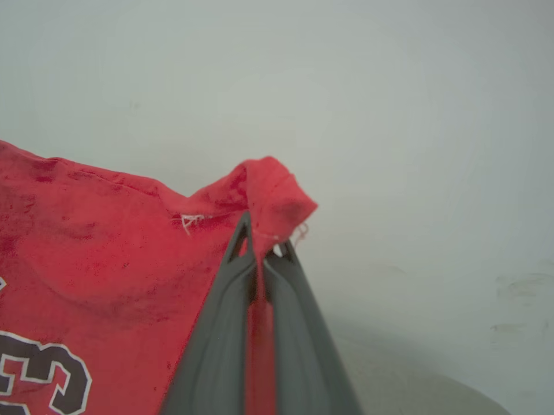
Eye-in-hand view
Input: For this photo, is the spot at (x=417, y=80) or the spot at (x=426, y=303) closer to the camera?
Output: spot at (x=417, y=80)
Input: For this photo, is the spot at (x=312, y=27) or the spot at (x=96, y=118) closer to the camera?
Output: spot at (x=312, y=27)
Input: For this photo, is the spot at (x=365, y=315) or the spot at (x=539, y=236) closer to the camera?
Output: spot at (x=539, y=236)
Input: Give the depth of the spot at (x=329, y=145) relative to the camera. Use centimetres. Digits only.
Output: 45.4
